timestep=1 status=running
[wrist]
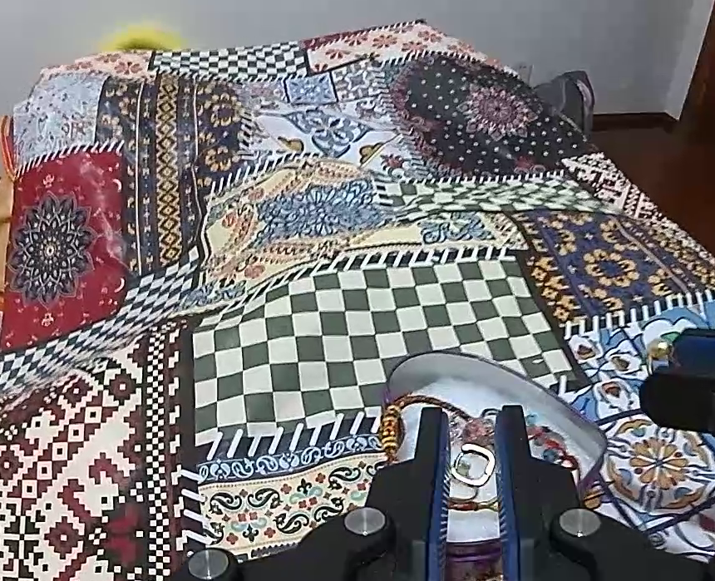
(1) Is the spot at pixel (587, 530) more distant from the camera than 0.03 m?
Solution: Yes.
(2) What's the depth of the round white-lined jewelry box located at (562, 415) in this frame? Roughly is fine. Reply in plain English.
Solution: I'd estimate 0.21 m.
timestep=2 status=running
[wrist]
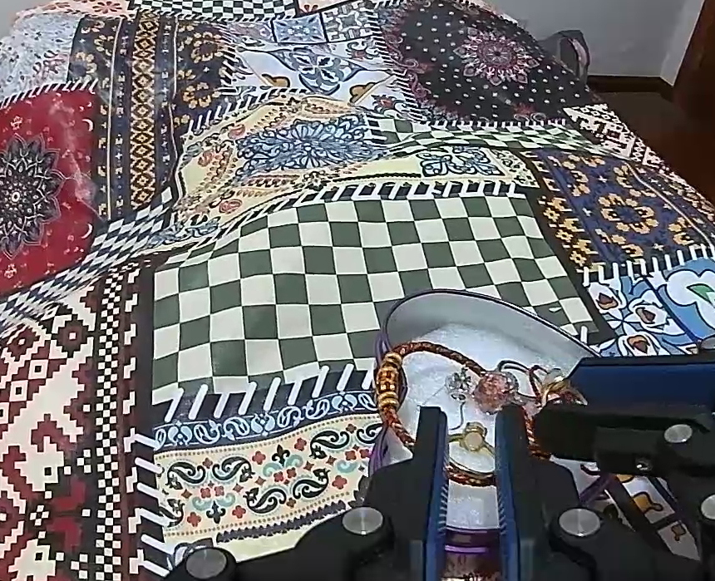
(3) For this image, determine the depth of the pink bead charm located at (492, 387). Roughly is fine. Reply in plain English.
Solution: I'd say 0.17 m.
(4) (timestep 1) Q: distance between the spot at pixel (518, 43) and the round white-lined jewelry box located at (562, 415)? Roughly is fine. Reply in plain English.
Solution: Just about 1.64 m.
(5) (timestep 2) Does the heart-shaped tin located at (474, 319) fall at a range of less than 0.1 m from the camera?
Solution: No.
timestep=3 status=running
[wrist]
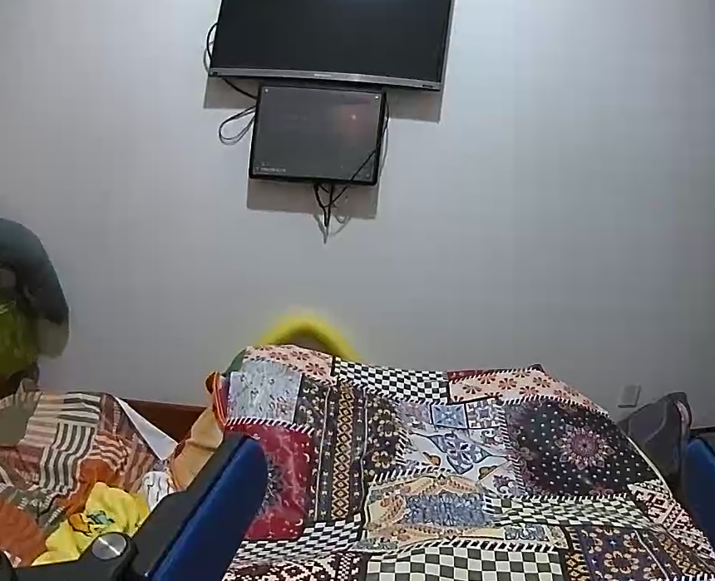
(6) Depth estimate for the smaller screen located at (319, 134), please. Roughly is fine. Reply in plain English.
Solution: Maybe 1.49 m.
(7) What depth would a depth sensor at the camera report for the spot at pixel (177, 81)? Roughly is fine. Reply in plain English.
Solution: I'd say 1.52 m.
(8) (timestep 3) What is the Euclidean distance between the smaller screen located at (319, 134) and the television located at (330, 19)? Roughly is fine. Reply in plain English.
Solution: Approximately 0.37 m.
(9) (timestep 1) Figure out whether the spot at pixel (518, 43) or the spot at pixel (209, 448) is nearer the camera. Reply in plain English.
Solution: The spot at pixel (209, 448).
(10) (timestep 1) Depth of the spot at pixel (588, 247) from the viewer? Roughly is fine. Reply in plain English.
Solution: Roughly 0.35 m from the viewpoint.
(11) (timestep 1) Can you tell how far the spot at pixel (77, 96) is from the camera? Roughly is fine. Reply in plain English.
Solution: Around 0.52 m.
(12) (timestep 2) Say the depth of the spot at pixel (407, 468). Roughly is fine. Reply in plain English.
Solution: 0.10 m.
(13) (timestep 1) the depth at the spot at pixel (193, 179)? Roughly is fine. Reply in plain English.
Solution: It's about 0.52 m away.
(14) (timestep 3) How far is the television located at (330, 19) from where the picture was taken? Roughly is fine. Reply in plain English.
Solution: Approximately 1.42 m.
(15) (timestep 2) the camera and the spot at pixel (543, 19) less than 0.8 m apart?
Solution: No.
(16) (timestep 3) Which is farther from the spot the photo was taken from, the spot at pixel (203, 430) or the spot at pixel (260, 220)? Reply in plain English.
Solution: It would be the spot at pixel (260, 220).
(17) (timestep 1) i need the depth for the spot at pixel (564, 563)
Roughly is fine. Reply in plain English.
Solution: Estimated at 0.07 m.
